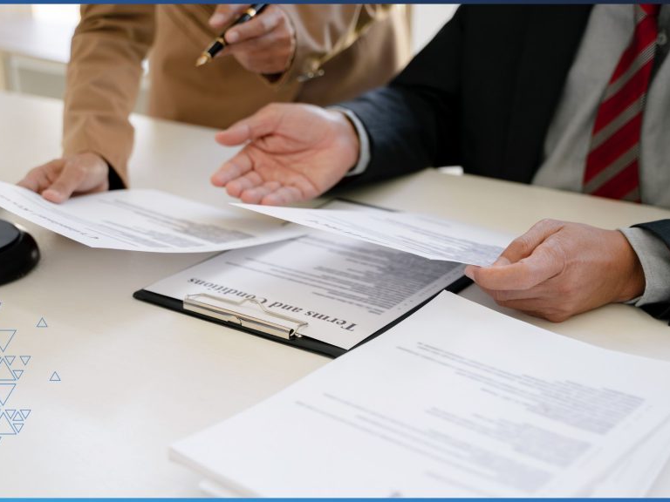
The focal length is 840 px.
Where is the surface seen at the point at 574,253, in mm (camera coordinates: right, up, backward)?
(251, -2, -889)

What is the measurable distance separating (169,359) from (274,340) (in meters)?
0.11

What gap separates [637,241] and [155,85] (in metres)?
1.23

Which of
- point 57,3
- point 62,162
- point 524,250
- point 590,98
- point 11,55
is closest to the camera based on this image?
point 524,250

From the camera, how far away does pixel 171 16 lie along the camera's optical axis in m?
1.71

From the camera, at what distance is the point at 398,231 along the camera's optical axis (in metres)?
0.96

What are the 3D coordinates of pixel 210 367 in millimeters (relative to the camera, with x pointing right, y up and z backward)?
(-116, -109, -783)

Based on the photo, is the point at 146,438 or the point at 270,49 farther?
the point at 270,49

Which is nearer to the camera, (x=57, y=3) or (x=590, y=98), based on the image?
(x=590, y=98)

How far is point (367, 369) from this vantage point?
74cm

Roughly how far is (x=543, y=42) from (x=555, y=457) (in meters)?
0.92

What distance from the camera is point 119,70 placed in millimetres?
1379

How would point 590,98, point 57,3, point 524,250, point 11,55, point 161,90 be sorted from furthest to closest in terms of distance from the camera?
point 11,55 > point 57,3 > point 161,90 > point 590,98 > point 524,250

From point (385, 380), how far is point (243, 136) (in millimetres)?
563

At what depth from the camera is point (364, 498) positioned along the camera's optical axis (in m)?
0.57

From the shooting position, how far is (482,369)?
75 centimetres

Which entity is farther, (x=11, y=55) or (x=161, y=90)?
(x=11, y=55)

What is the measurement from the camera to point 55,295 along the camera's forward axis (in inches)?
36.7

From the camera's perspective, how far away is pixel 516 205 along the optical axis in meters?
1.26

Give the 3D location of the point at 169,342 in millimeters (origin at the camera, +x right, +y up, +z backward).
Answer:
(-163, -91, -827)

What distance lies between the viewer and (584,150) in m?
1.41

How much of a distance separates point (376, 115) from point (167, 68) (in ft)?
2.10

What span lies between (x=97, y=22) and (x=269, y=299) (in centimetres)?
73
